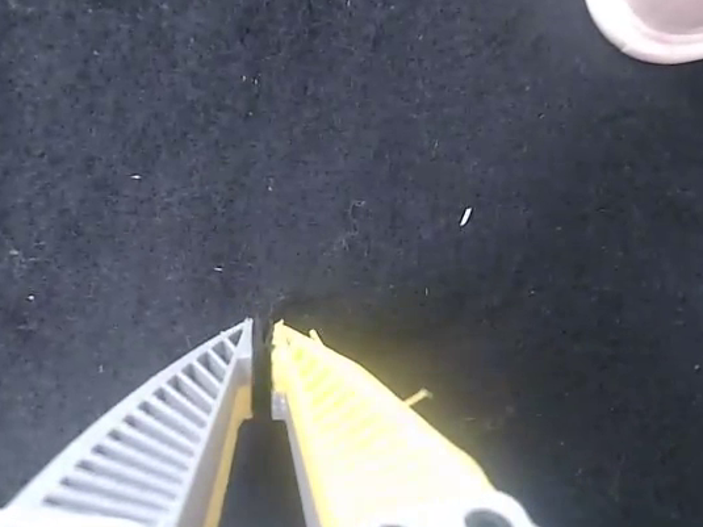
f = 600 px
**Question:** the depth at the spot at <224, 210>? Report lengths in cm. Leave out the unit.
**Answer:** 13.8

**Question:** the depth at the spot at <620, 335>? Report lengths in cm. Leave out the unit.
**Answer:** 14.2

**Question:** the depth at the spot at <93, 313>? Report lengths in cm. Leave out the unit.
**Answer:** 13.6

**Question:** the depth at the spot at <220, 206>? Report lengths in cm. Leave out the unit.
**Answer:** 13.8

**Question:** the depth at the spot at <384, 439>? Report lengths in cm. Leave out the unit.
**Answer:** 9.3

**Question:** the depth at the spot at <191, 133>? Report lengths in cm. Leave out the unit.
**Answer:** 13.8

